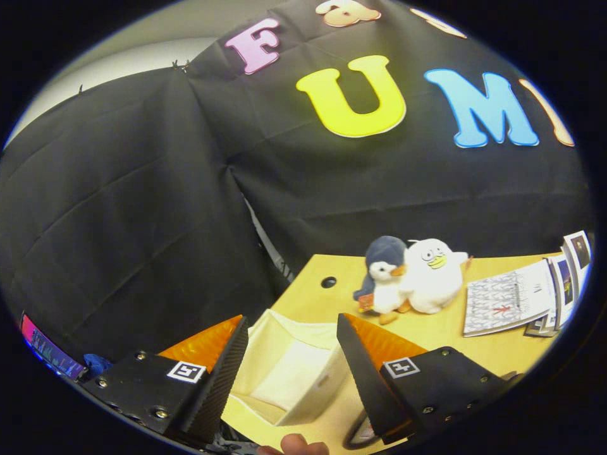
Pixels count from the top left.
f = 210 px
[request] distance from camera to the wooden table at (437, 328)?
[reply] 35.6 cm
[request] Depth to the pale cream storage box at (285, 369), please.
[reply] 39.8 cm
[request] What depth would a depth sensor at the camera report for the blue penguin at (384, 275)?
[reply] 40.1 cm
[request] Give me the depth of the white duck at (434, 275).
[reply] 37.1 cm
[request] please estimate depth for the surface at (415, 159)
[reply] 53.0 cm
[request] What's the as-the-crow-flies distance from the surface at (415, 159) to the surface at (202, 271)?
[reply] 96.6 cm
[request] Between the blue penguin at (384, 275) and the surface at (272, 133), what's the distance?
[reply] 69.0 cm
